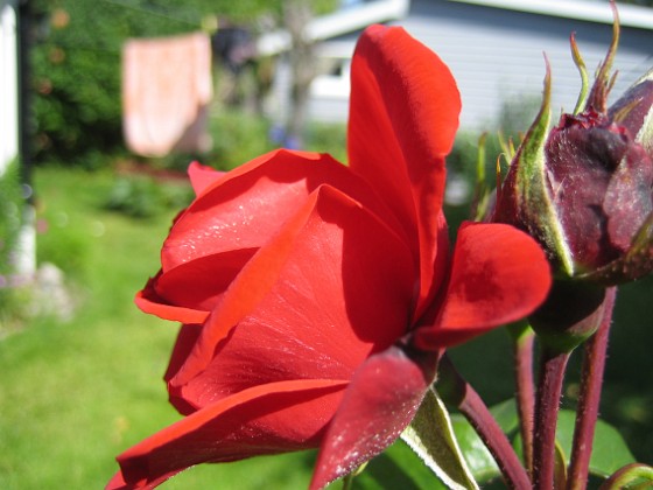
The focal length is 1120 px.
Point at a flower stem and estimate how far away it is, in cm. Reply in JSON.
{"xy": [525, 391], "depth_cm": 22.4}
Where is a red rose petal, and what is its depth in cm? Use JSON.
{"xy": [404, 133], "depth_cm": 18.6}
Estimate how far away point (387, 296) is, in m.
0.193
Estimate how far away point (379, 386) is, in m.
0.171
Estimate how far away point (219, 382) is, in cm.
18.8
